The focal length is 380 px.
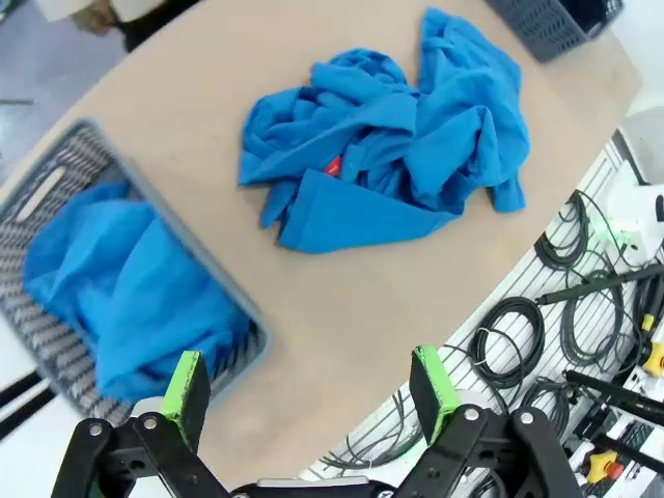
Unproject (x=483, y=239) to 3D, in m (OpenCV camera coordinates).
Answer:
(0.216, -0.018, 0.505)

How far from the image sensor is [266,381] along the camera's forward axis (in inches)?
18.05

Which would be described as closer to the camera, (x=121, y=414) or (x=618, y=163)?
(x=121, y=414)

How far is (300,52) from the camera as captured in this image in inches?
18.08

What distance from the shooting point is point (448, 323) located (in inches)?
19.61

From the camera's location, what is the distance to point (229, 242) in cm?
45.0

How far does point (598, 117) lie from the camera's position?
54.4 cm

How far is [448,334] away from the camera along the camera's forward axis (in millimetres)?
499

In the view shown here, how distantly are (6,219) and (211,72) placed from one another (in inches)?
12.40

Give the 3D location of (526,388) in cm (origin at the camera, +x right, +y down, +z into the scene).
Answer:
(40.4, 28.4, 67.5)

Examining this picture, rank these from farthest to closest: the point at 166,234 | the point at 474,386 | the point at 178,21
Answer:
the point at 474,386 → the point at 178,21 → the point at 166,234

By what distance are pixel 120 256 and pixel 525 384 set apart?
74.9 cm

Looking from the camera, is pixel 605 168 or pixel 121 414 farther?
pixel 605 168

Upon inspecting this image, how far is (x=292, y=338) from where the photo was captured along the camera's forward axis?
1.519 feet

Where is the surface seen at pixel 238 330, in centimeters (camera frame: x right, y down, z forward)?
(-9.8, 8.3, 38.3)

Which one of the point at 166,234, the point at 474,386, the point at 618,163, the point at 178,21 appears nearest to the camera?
the point at 166,234

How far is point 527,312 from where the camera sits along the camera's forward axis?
675 millimetres

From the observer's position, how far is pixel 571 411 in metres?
0.703

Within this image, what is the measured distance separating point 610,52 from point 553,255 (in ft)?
1.541

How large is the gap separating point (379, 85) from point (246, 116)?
171 millimetres

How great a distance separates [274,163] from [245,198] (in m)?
0.085

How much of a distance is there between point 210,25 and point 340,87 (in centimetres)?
22.3

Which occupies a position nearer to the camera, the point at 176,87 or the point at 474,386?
the point at 176,87
